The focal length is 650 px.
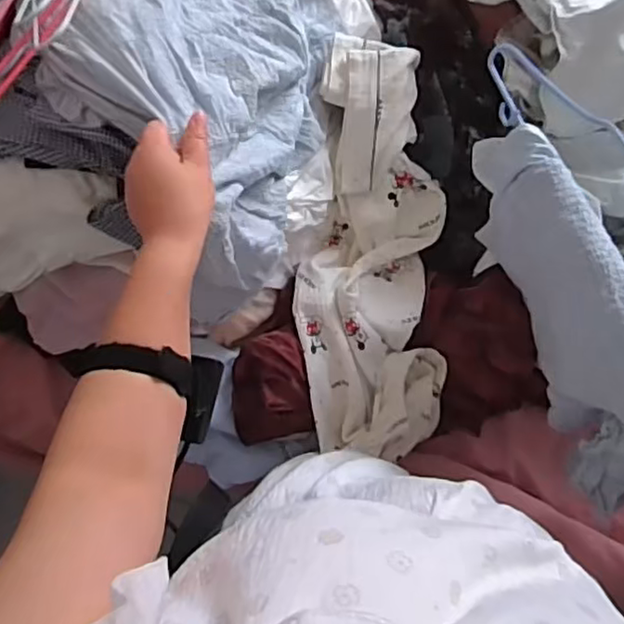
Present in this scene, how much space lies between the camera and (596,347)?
0.62 metres

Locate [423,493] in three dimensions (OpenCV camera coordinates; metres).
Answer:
(0.084, 0.137, 0.490)

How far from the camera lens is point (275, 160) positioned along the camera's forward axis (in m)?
0.68

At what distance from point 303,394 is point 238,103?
353 mm

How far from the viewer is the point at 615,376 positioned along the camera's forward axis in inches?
24.11

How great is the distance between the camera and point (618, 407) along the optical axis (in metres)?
0.63

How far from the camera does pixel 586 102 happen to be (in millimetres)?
755

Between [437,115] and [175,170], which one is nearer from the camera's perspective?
[175,170]

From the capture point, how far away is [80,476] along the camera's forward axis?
0.41 m

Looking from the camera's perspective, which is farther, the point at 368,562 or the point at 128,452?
the point at 128,452

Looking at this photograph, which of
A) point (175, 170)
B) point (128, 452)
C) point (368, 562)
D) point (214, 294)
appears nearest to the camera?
point (368, 562)

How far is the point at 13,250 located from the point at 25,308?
10.0 cm

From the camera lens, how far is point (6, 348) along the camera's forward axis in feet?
2.82

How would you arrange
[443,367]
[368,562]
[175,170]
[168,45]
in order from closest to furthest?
1. [368,562]
2. [175,170]
3. [168,45]
4. [443,367]

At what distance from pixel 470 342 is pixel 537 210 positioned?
280mm

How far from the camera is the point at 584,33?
0.72 meters

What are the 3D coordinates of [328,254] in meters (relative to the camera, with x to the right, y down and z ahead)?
(0.022, -0.076, 0.866)

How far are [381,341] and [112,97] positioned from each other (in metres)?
0.43

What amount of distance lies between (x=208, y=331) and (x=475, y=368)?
14.41 inches

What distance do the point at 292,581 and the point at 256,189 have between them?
0.49 metres

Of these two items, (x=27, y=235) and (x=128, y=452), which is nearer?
(x=128, y=452)

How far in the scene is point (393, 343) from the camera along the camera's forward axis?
0.83 metres

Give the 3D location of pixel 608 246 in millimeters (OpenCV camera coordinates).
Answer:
(281, -62, 616)
